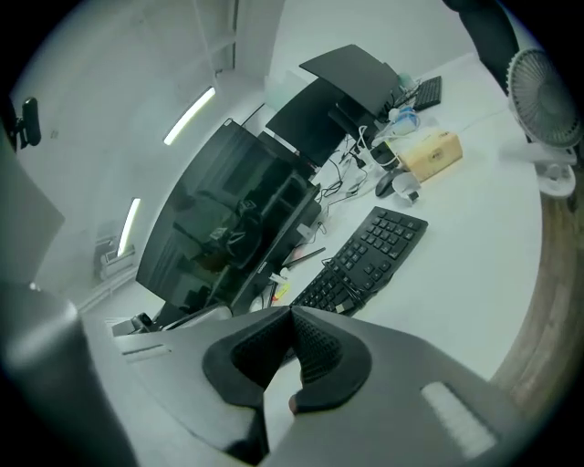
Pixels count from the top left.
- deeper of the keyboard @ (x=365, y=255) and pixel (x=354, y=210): Pixel (x=354, y=210).
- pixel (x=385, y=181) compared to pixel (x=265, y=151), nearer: Pixel (x=385, y=181).
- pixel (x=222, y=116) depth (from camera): 2133 mm.
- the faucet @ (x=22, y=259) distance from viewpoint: Faucet not visible.
